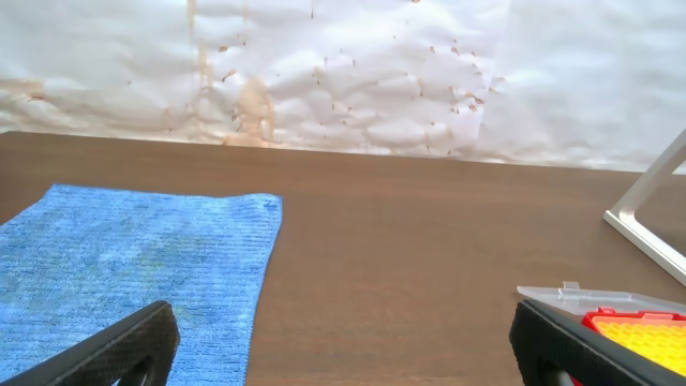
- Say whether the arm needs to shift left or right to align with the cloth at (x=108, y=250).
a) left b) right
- a
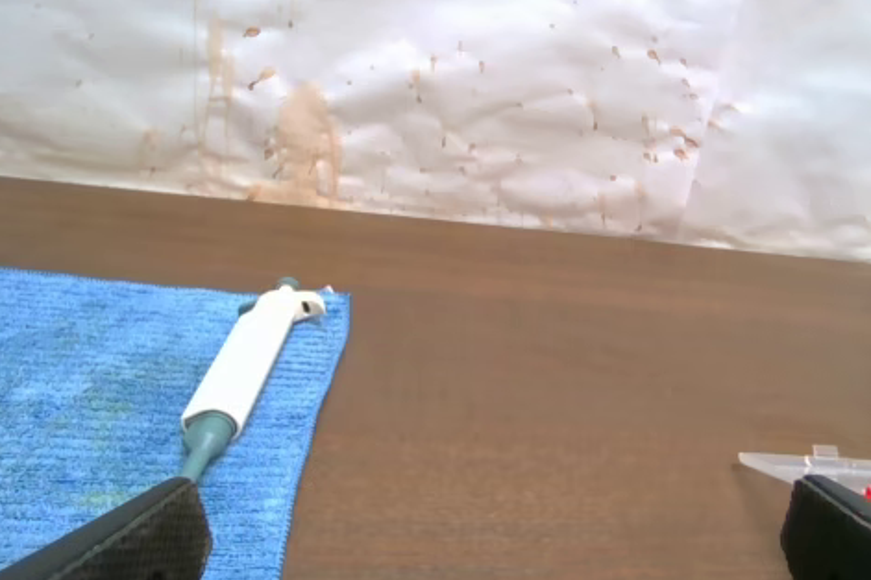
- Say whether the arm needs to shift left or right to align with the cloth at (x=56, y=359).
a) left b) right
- a
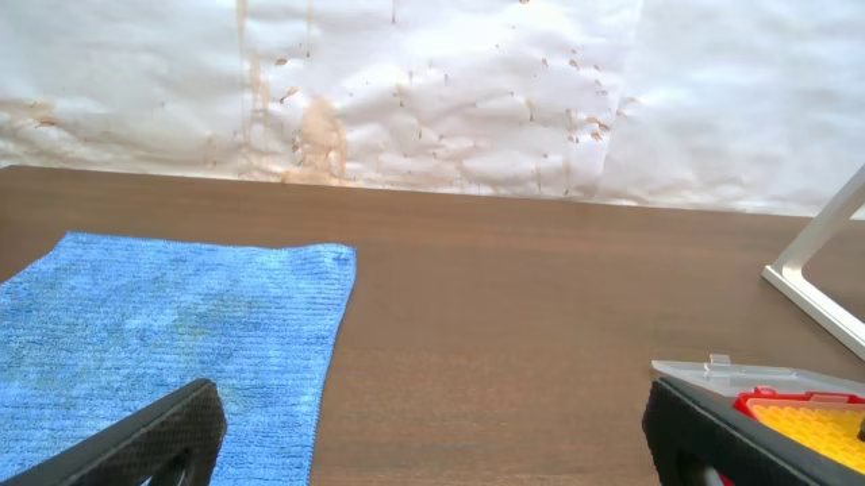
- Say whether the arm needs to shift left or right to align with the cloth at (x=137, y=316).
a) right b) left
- b
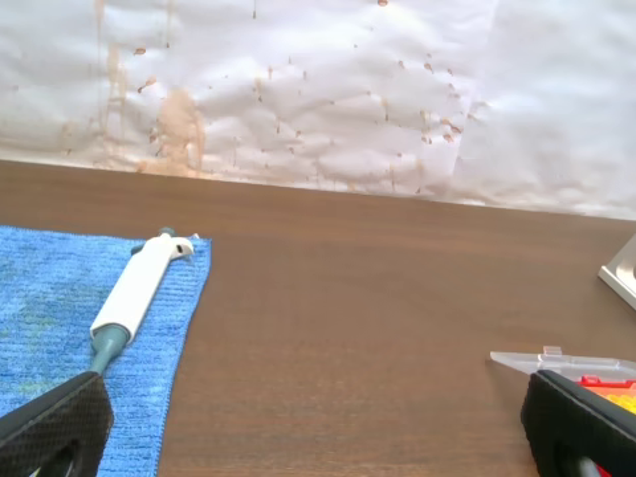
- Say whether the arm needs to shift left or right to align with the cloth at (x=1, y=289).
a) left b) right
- a
